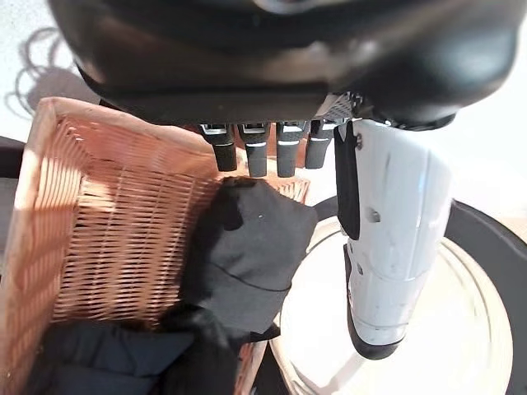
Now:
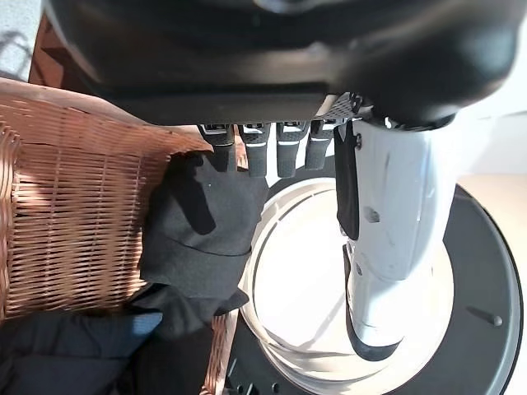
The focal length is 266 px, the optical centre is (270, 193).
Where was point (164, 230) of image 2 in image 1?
[209, 255]
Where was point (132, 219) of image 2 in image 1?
[178, 236]
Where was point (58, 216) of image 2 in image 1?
[113, 229]
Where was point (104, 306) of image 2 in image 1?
[140, 318]
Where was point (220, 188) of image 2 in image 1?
[269, 219]
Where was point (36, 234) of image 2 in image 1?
[91, 244]
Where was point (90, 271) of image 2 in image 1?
[133, 282]
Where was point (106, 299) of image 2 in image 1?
[143, 311]
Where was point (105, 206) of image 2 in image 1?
[156, 222]
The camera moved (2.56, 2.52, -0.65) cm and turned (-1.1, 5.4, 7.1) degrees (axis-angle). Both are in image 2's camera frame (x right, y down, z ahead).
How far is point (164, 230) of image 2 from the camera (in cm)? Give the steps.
Same point in image 1: (209, 255)
Lens distortion: small
Without the rotation = (209, 255) rotated by (1.1, -5.4, -7.1) degrees = (190, 260)
Disparity in y = 260 − 230 = 30 px
Pixels from centre = 260 − 193 = 67 px
Depth = (focal length × move down − pixels from centre × move ahead) ÷ disparity = (266 × 2.52 − 67 × (-0.65)) ÷ 30 = (670.32 − (-43.55)) ÷ 30 = 713.87 ÷ 30 = 23.8 cm
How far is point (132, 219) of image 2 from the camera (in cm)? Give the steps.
Same point in image 1: (178, 236)
Lens distortion: small
Without the rotation = (178, 236) rotated by (1.1, -5.4, -7.1) degrees = (155, 245)
Disparity in y = 245 − 219 = 26 px
Pixels from centre = 245 − 193 = 52 px
Depth = (focal length × move down − pixels from centre × move ahead) ÷ disparity = (266 × 2.52 − 52 × (-0.65)) ÷ 26 = (670.32 − (-33.8)) ÷ 26 = 704.12 ÷ 26 = 27.1 cm
